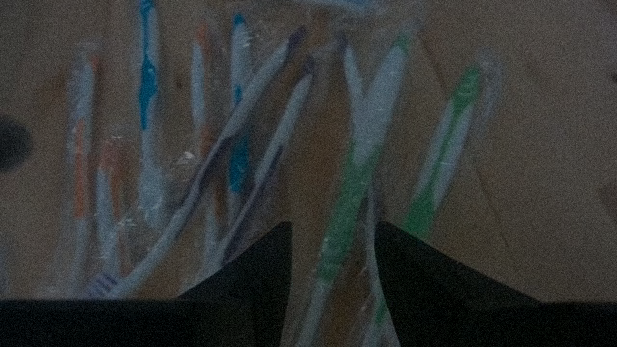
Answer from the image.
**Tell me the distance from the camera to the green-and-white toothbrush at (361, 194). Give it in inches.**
Roughly 5.5 in from the viewpoint.

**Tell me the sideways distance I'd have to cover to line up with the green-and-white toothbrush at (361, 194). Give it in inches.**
Around 0.5 in right.

